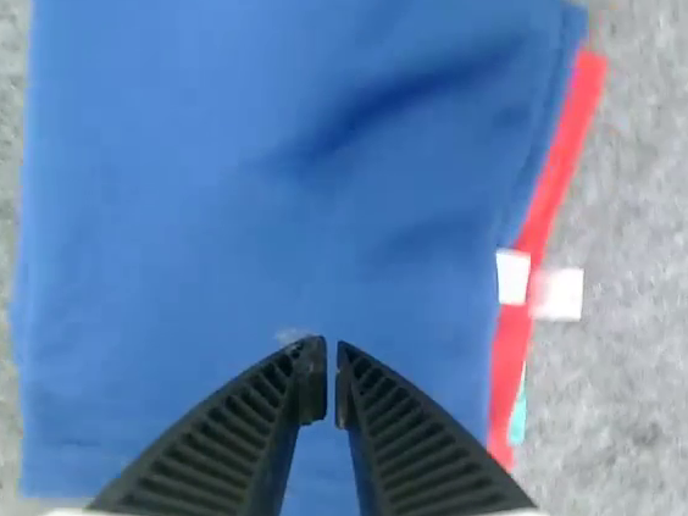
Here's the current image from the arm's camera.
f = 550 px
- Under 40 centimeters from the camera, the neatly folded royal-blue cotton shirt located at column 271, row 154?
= yes
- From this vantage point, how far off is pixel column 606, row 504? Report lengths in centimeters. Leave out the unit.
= 24.2
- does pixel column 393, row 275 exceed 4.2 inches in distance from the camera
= yes
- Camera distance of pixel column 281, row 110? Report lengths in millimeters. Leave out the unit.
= 186
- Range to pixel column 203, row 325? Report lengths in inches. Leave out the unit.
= 7.5
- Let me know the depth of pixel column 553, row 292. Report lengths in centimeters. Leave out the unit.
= 22.0
